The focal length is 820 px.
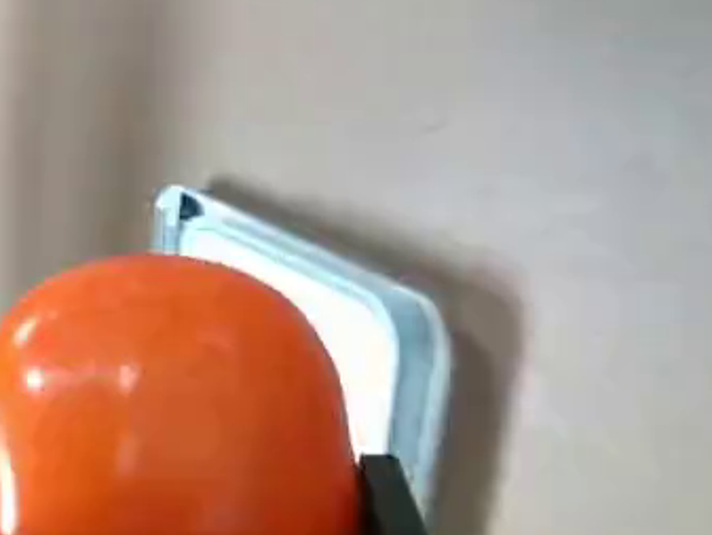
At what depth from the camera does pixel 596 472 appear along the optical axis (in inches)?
10.78

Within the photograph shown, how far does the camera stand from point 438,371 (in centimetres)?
28.3

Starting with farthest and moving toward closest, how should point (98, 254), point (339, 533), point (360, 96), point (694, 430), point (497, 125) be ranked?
point (98, 254), point (360, 96), point (497, 125), point (694, 430), point (339, 533)

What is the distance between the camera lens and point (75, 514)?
0.379 feet

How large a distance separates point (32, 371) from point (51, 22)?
526mm

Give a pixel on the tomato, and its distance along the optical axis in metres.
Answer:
(165, 451), 0.118 metres

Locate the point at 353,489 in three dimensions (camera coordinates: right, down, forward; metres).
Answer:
(-0.001, 0.036, 0.139)

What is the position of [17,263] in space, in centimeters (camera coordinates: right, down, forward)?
(-28.7, -0.2, 66.5)

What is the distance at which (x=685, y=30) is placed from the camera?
0.779ft

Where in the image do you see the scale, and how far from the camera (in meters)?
(358, 307), 0.292 meters

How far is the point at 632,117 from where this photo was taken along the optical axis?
9.91 inches

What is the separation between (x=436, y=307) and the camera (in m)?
0.316

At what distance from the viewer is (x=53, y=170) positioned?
0.590 metres

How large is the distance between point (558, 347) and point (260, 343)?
0.169 meters

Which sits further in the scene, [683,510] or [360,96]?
[360,96]

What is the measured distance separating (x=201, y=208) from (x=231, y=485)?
28.5 cm

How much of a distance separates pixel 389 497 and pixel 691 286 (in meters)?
0.147

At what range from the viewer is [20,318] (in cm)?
13.0

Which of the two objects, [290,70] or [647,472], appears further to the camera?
[290,70]
